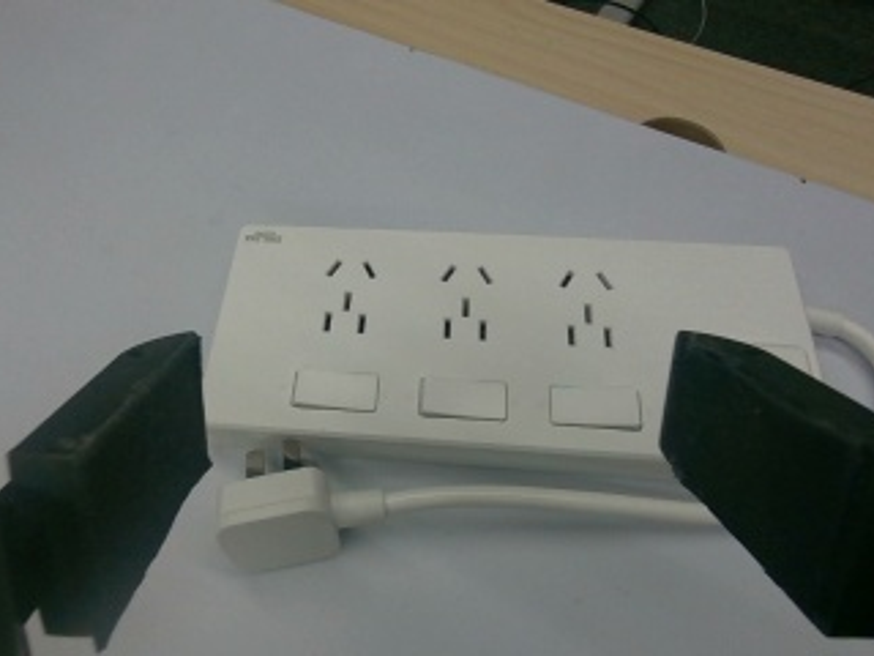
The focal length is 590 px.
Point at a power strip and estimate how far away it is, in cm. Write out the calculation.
Pixel: (471, 348)
Edges: (506, 466), (517, 236)
Size in the image = sqrt((517 - 506)^2 + (466 - 236)^2) = 230 px
Real size ≈ 8.7 cm
Distance from the camera = focal length * real size / size in the image = 590 * 8.7 / 230 = 22.3 cm
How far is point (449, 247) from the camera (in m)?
0.230
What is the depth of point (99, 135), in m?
0.307
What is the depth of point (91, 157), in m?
0.300
